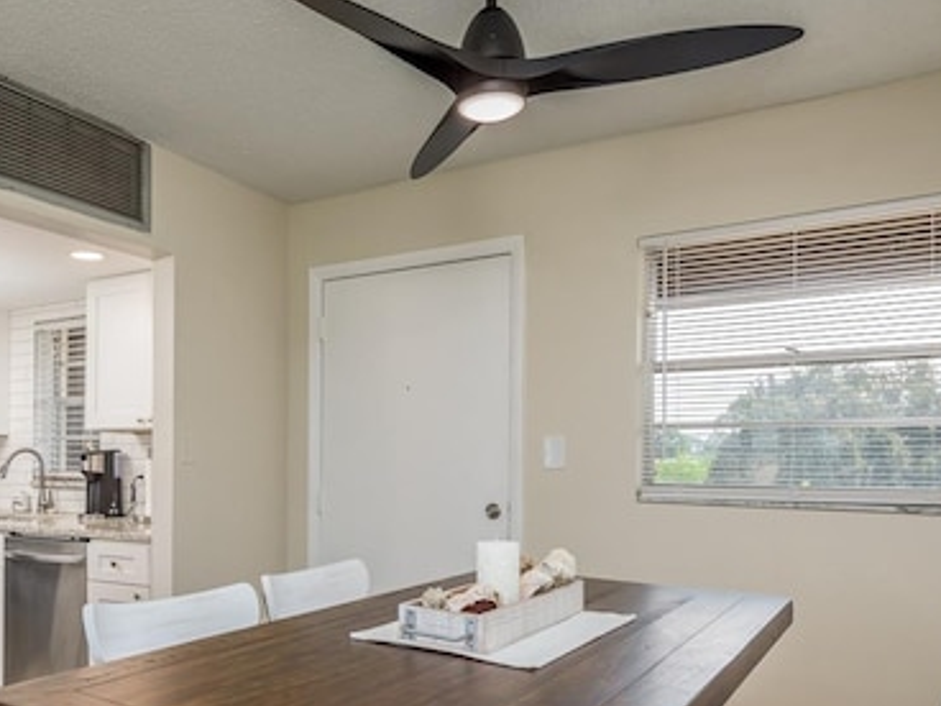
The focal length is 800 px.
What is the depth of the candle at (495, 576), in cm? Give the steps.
Opposite edges: (499, 539), (499, 605)
Actual size ≈ 13.2 cm
Size in pixels = 605 - 539 = 66 px
Depth = focal length * actual size / size in pixels = 800 * 13.2 / 66 = 160.0 cm
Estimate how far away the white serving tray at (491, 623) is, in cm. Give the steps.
Opposite edges: (397, 631), (584, 608)
Actual size ≈ 35.5 cm
Size in pixels = sqrt((584 - 397)^2 + (631 - 608)^2) = 188 px
Depth = focal length * actual size / size in pixels = 800 * 35.5 / 188 = 151.1 cm
